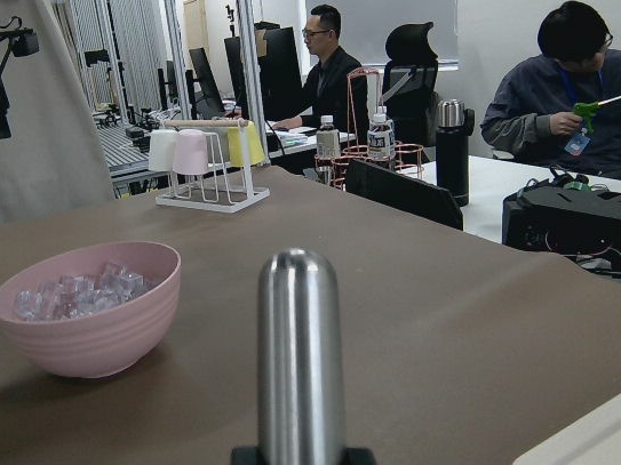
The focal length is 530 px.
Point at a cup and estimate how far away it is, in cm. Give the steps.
Position in the image: (190, 155)
Opposite edges: (190, 129), (190, 174)
Apparent size = 174 - 129 = 45 px
Actual size ≈ 9.2 cm
Depth = focal length * actual size / apparent size = 530 * 9.2 / 45 = 108.4 cm
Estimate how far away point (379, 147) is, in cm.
131.0
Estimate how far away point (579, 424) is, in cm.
40.1
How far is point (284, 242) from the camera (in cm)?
86.2
